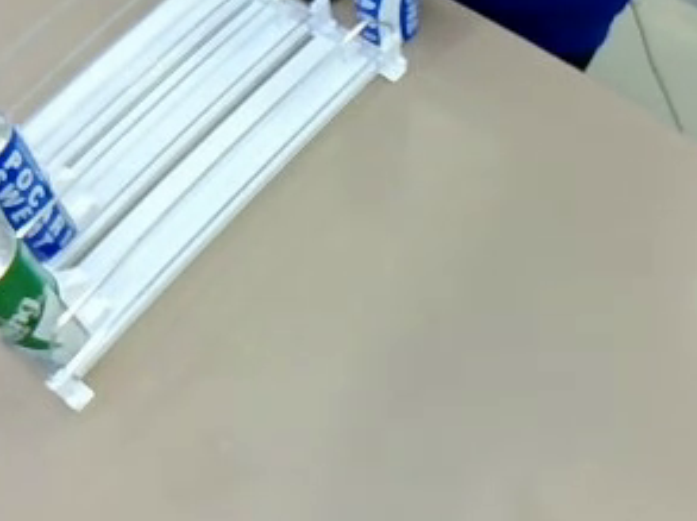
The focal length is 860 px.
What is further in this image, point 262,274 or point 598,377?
point 262,274

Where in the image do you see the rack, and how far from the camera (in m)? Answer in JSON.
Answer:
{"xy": [220, 84], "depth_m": 0.714}

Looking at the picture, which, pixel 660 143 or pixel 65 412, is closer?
pixel 65 412

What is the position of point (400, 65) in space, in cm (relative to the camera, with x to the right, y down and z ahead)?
(4.2, -16.1, 70.3)

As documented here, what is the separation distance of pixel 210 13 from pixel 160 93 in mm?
97

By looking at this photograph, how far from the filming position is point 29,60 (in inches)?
30.00

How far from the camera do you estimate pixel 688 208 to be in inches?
24.76

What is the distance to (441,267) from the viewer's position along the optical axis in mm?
623

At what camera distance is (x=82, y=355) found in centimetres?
60.6

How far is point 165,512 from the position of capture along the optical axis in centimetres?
55.7

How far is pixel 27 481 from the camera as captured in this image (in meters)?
0.575

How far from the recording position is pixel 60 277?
63.7 cm

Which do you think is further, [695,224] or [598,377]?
[695,224]

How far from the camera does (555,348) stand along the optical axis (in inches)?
23.08

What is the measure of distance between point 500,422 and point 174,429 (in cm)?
22.4

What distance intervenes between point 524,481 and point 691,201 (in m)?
0.258

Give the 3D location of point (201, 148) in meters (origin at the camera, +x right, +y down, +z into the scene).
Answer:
(-0.118, -0.090, 0.685)

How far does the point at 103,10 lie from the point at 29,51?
0.080 meters
